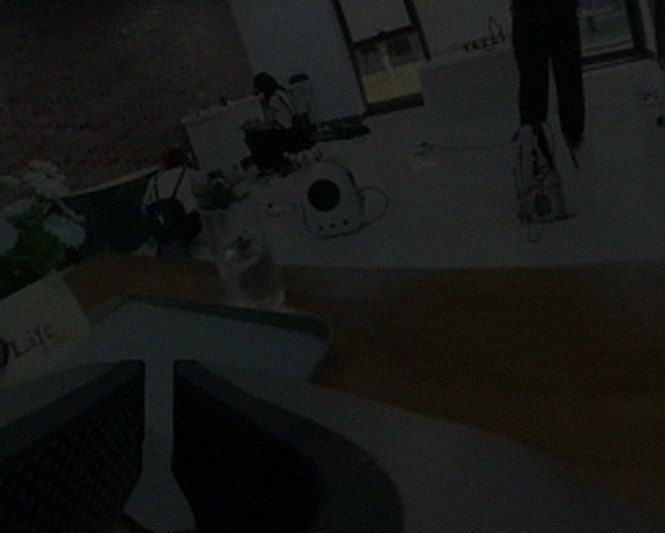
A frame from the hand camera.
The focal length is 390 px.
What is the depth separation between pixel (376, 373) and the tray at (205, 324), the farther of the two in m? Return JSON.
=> {"result_m": 0.10}
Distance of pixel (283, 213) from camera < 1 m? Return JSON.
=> {"result": false}
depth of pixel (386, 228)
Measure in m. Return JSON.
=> {"result_m": 2.35}
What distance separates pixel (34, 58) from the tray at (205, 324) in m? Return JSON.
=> {"result_m": 3.45}
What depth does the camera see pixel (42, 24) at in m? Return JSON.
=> {"result_m": 2.32}
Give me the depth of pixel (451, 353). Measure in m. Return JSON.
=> {"result_m": 0.36}
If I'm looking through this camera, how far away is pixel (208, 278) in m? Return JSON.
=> {"result_m": 0.58}
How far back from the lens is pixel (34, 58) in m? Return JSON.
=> {"result_m": 2.31}
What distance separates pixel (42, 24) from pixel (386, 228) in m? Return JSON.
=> {"result_m": 3.32}
